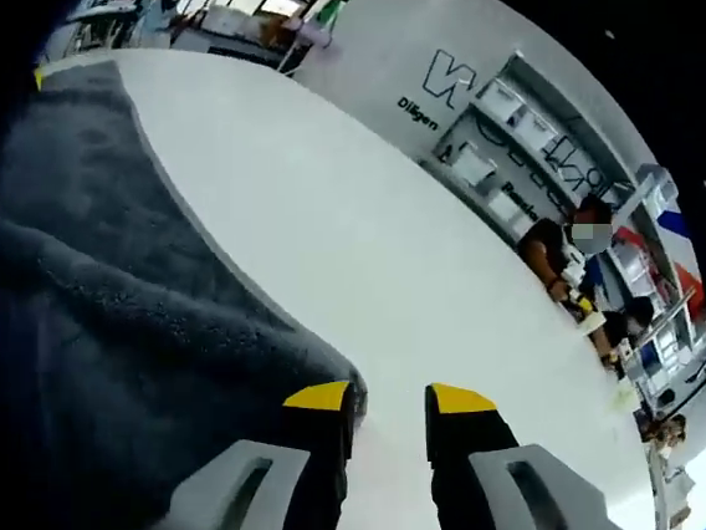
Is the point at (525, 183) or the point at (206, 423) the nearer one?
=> The point at (206, 423)
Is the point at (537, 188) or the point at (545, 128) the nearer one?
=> The point at (545, 128)
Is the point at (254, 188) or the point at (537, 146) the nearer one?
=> The point at (254, 188)
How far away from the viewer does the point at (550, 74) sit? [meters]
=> 1.44 m
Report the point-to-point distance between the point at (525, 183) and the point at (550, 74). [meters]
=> 1.21 m
